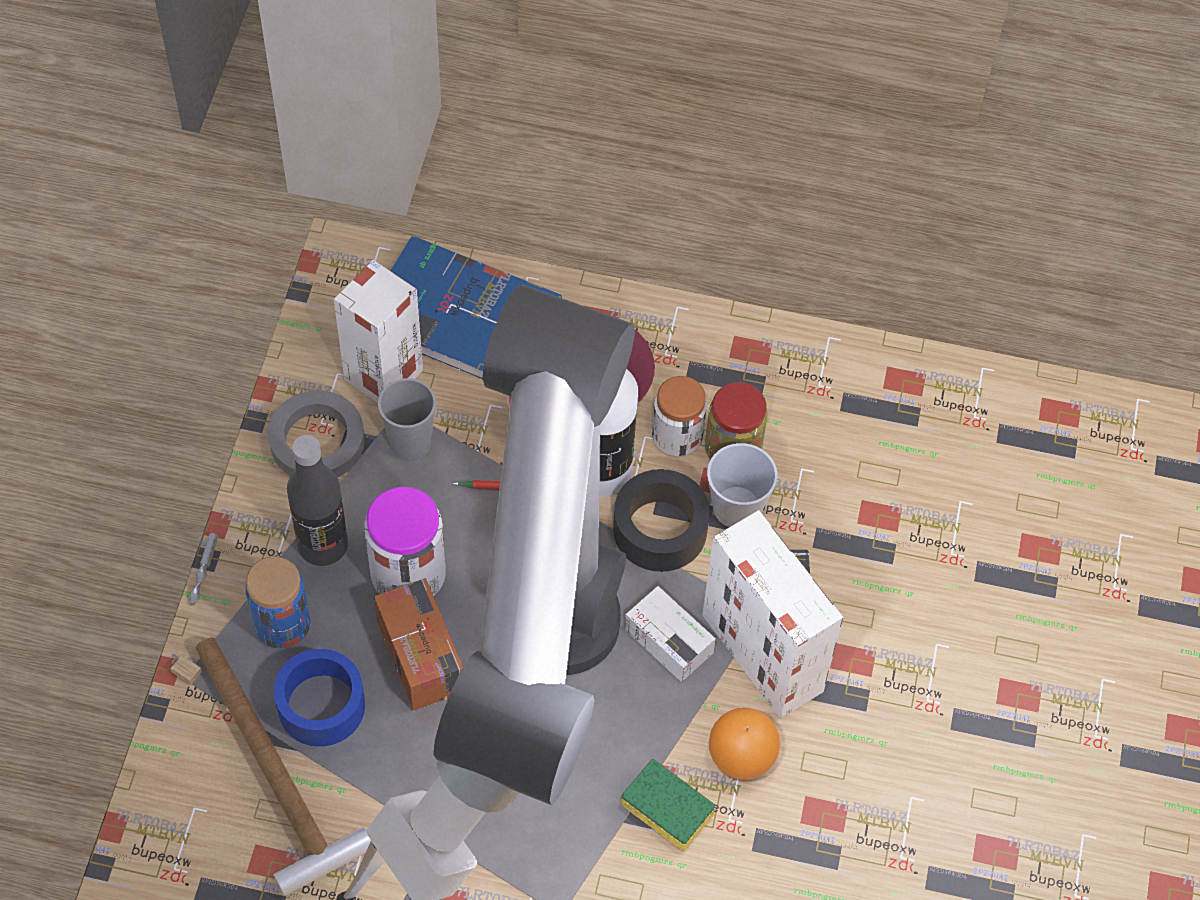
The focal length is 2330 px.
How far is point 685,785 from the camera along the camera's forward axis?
2.59 m

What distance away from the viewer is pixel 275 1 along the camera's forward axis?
11.917ft

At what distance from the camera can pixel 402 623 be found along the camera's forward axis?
8.651 ft

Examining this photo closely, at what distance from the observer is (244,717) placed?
262.2 centimetres

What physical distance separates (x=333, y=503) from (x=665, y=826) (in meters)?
0.52

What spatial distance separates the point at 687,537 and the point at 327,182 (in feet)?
5.03

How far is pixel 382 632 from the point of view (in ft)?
8.84

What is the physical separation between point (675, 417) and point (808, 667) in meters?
0.36

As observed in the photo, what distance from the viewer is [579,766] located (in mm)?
2630

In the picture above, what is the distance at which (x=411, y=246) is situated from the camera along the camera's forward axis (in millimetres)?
2954

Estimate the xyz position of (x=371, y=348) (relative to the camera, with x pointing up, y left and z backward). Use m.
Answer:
(0.120, 0.270, -2.752)

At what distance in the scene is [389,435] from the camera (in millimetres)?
2776

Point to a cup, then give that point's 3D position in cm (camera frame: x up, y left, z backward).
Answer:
(408,417), at (3.9, 23.2, -282.2)

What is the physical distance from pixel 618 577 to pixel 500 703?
2.069ft

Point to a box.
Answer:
(770, 614)

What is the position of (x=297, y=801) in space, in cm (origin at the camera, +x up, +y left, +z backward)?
(-38.9, 33.5, -257.5)

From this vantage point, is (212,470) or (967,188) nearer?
(212,470)

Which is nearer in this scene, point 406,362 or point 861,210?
point 406,362

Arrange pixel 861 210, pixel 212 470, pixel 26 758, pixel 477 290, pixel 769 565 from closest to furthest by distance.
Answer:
pixel 769 565 < pixel 477 290 < pixel 26 758 < pixel 212 470 < pixel 861 210
